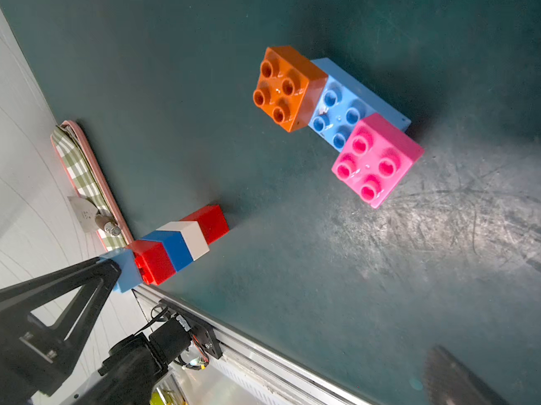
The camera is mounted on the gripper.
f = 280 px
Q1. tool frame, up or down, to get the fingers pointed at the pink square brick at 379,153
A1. up

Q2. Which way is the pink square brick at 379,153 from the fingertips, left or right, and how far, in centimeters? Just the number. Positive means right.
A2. 4.8

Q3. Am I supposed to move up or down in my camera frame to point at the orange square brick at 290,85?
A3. up

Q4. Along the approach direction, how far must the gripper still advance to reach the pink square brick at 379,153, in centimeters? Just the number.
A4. 7.0

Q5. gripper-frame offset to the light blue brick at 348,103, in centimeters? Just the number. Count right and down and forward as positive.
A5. 3.8, -6.8, 10.2

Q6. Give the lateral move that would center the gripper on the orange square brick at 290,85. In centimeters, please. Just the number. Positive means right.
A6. 0.5

